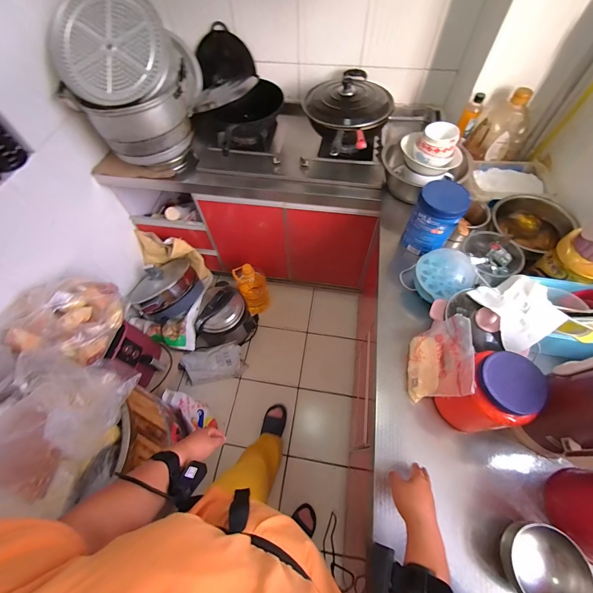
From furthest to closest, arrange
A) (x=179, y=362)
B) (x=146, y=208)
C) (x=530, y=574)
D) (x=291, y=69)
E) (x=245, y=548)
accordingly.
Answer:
(x=146, y=208)
(x=179, y=362)
(x=291, y=69)
(x=530, y=574)
(x=245, y=548)

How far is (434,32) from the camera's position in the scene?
961mm

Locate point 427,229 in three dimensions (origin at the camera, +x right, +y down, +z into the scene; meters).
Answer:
(0.354, -0.180, 0.770)

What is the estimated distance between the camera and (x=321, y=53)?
106.6cm

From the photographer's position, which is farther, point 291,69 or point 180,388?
point 180,388

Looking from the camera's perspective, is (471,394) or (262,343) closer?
(471,394)

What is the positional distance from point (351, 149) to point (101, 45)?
0.841 meters

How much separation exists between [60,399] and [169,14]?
1.284m

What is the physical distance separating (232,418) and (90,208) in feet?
3.515

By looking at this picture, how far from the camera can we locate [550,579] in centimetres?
47.3

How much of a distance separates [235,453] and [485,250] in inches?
47.51

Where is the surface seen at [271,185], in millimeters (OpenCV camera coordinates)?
(-107, -485, 1248)

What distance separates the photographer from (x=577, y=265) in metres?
0.643

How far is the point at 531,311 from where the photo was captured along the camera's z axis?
0.627 metres

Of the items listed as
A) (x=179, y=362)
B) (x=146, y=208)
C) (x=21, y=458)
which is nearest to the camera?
(x=21, y=458)

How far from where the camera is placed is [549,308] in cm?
63.1

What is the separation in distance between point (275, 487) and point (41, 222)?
1288 millimetres

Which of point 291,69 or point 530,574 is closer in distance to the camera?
point 530,574

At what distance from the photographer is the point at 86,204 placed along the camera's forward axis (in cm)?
114.3

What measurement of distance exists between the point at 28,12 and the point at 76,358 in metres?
1.012

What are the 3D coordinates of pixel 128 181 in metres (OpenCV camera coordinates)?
(-0.748, -0.512, 1.277)

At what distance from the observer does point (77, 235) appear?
1.137 metres

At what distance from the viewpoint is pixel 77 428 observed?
0.681 metres
